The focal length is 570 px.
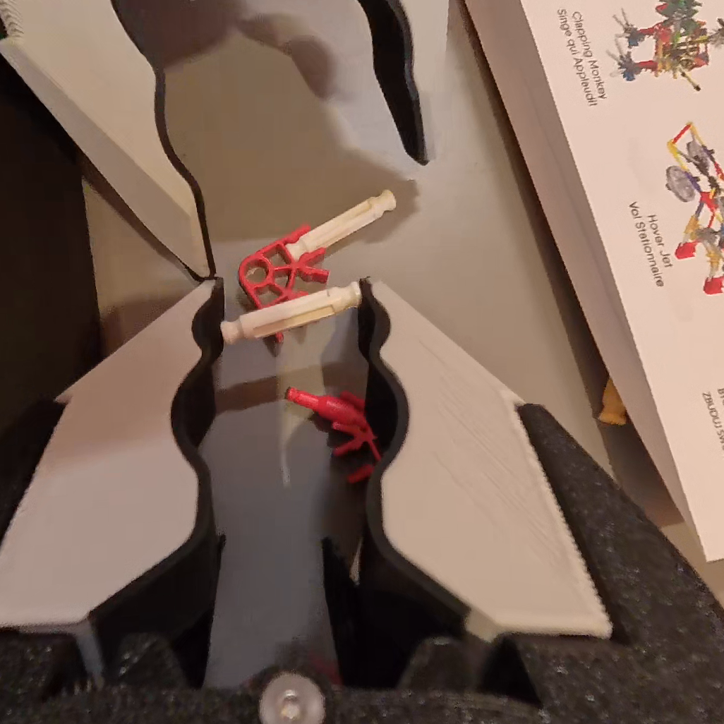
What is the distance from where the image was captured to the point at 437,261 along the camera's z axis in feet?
0.527

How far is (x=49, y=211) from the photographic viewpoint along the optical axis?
0.446 ft

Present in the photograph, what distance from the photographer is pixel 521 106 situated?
0.161m

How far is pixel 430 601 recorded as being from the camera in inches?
2.77

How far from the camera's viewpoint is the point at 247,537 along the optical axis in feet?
0.461

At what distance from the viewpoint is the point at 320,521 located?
144 millimetres

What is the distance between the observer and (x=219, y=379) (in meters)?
0.147
